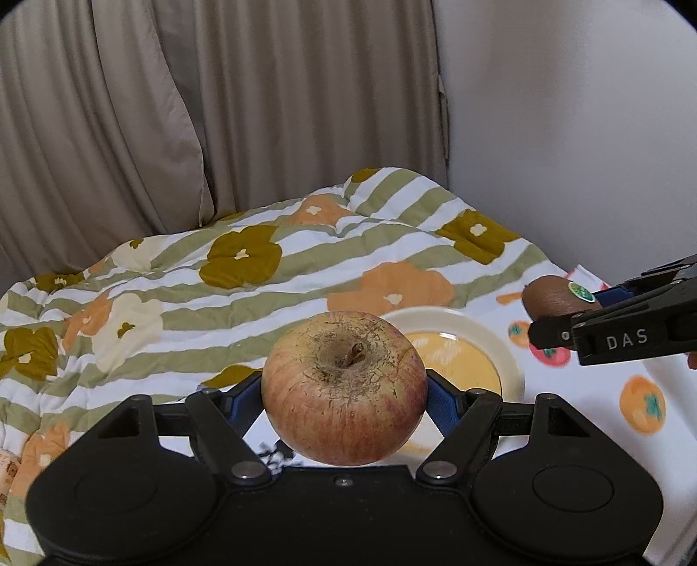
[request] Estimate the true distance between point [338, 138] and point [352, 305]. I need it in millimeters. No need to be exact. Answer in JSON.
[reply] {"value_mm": 848}
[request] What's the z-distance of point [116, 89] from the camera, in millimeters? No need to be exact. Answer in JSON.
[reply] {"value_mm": 731}
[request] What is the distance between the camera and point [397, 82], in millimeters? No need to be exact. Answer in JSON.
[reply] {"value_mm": 1124}
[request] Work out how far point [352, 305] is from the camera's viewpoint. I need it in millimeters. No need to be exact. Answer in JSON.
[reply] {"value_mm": 736}
